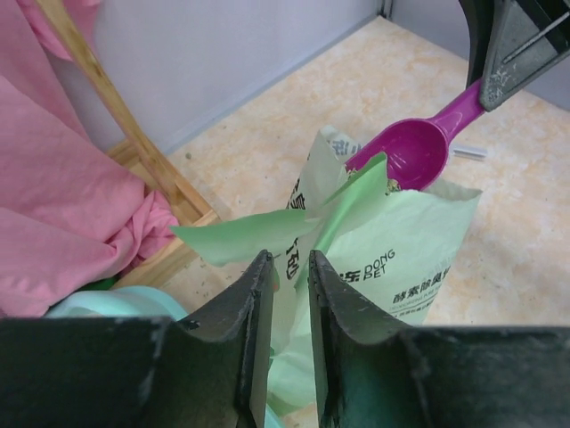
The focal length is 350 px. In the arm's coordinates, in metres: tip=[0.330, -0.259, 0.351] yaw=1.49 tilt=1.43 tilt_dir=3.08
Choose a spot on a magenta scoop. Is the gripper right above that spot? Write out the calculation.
Magenta scoop: at (414, 144)
Spot straight below the gripper: (322, 372)
Offset right in the picture ≈ 0.091 m
Offset up in the picture ≈ 0.139 m
Picture right, in the arm's axes = (cos(yaw), sin(yaw)) = (cos(1.49), sin(1.49)) = (0.081, 0.997)
Picture up, in the arm's axes = (-sin(yaw), cos(yaw)) = (-0.997, 0.081)
Move = offset right × picture right + offset up × picture up = 0.091 × (0.081, 0.997) + 0.139 × (-0.997, 0.081) = (-0.131, 0.102) m
Target = tip + move = (0.330, -0.259) + (-0.131, 0.102) = (0.199, -0.157) m
Length of the move = √((-0.131)² + 0.102²) = 0.166 m
Lined up (within 0.02 m)? 0.166 ≥ 0.02, so no
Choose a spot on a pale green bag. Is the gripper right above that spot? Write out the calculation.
Pale green bag: at (393, 242)
Spot straight below the gripper: (322, 372)
Offset right in the picture ≈ 0.062 m
Offset up in the picture ≈ 0.053 m
Picture right, in the arm's axes = (cos(yaw), sin(yaw)) = (cos(1.49), sin(1.49)) = (0.081, 0.997)
Picture up, in the arm's axes = (-sin(yaw), cos(yaw)) = (-0.997, 0.081)
Move = offset right × picture right + offset up × picture up = 0.062 × (0.081, 0.997) + 0.053 × (-0.997, 0.081) = (-0.048, 0.066) m
Target = tip + move = (0.330, -0.259) + (-0.048, 0.066) = (0.282, -0.193) m
Length of the move = √((-0.048)² + 0.066²) = 0.082 m
Lined up (within 0.02 m)? 0.082 ≥ 0.02, so no
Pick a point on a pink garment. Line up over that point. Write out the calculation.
Pink garment: at (80, 222)
Spot straight below the gripper: (322, 372)
Offset right in the picture ≈ -0.287 m
Offset up in the picture ≈ 0.153 m
Picture right, in the arm's axes = (cos(yaw), sin(yaw)) = (cos(1.49), sin(1.49)) = (0.081, 0.997)
Picture up, in the arm's axes = (-sin(yaw), cos(yaw)) = (-0.997, 0.081)
Move = offset right × picture right + offset up × picture up = -0.287 × (0.081, 0.997) + 0.153 × (-0.997, 0.081) = (-0.176, -0.274) m
Target = tip + move = (0.330, -0.259) + (-0.176, -0.274) = (0.154, -0.533) m
Length of the move = √((-0.176)² + (-0.274)²) = 0.326 m
Lined up to begin with (within 0.02 m)? 0.326 ≥ 0.02, so no
